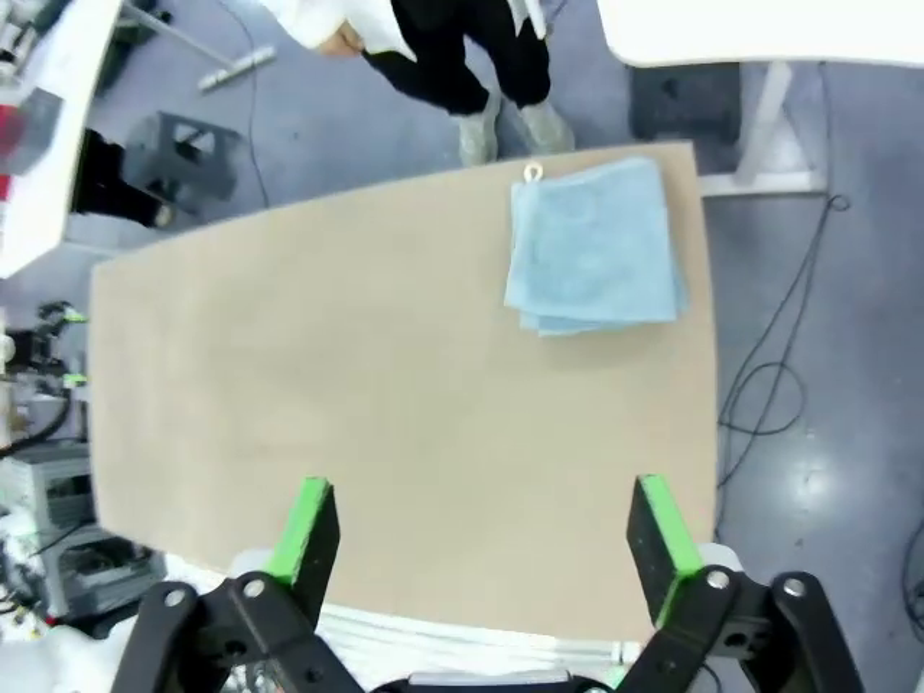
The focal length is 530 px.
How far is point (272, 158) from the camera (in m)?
1.922
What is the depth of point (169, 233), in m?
2.160
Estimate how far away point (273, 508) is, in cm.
74.6
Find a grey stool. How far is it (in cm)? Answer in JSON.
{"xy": [178, 155], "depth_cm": 172.8}
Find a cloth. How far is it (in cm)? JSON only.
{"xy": [592, 263], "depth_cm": 56.6}
